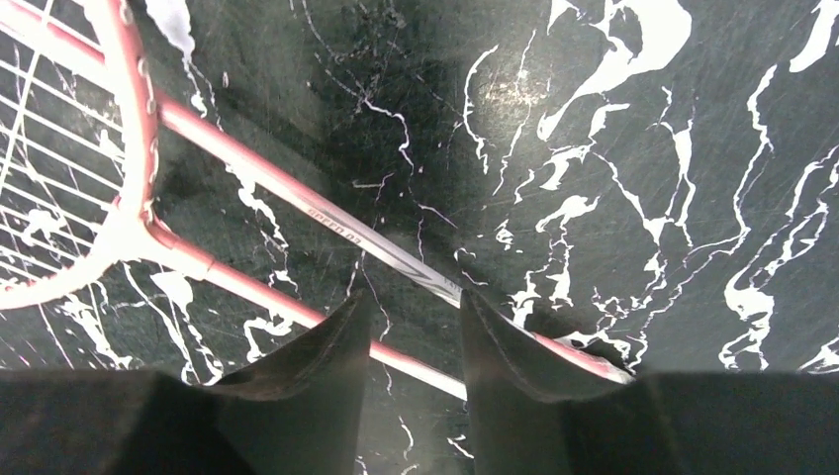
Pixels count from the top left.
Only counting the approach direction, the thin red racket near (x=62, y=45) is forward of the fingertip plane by 31 millimetres.
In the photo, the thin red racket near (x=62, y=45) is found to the left of the gripper.
